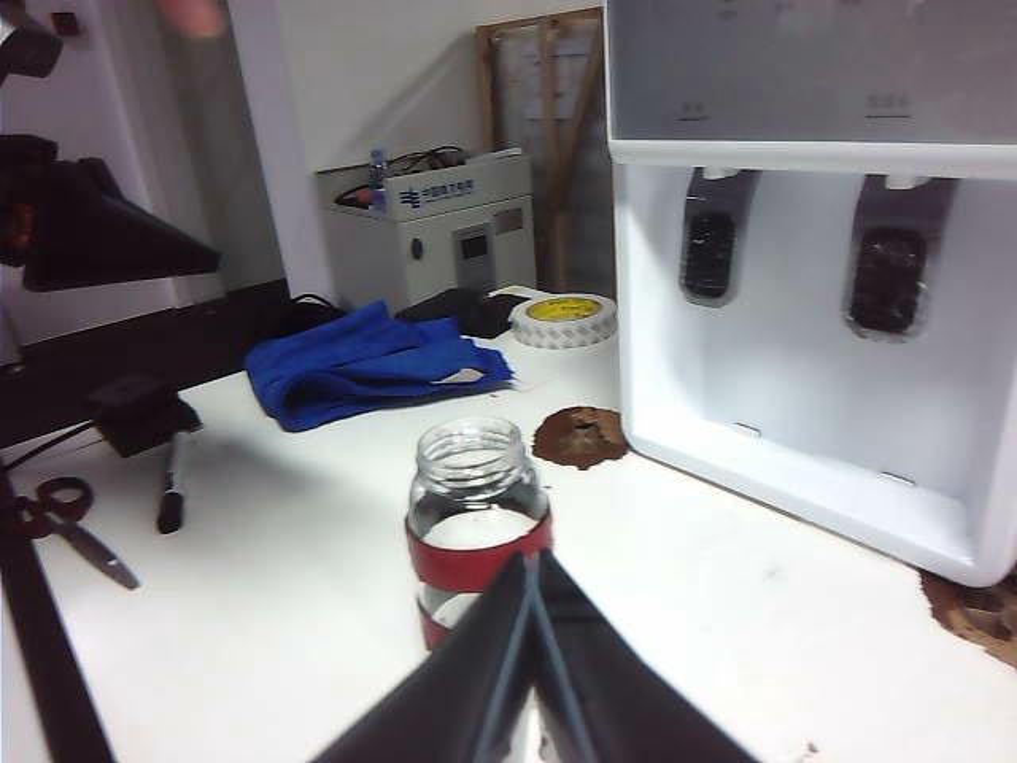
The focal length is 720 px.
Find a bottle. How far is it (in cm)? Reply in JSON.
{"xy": [479, 501], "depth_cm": 29.6}
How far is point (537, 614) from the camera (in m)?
0.083
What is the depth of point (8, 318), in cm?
331.5
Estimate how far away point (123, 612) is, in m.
0.431
